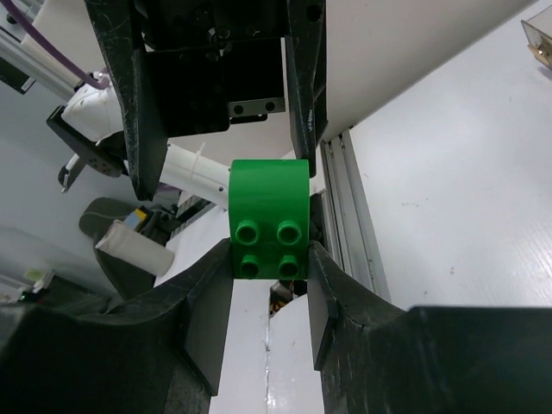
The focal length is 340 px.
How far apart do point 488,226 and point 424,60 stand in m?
0.404

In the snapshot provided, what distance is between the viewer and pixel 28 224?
238.7 centimetres

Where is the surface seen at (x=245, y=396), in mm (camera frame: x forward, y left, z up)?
(513, 58, -293)

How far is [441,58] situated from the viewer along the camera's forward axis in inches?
25.69

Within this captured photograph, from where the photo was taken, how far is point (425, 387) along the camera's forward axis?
33 millimetres

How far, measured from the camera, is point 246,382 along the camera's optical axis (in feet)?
1.726

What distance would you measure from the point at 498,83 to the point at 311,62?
1.575 ft

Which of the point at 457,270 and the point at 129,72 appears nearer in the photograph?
the point at 129,72

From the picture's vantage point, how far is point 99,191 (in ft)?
8.744

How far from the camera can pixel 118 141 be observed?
0.469 meters

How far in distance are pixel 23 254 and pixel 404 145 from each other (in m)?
2.785

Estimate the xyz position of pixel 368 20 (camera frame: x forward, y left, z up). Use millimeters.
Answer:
(611, -155, 335)

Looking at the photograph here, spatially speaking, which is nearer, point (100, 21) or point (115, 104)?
point (100, 21)

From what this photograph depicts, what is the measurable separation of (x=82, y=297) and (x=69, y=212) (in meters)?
0.669

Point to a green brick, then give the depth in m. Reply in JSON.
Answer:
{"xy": [269, 228], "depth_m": 0.135}

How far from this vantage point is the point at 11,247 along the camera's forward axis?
2345 mm

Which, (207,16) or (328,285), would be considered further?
(207,16)

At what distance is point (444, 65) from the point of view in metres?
0.613
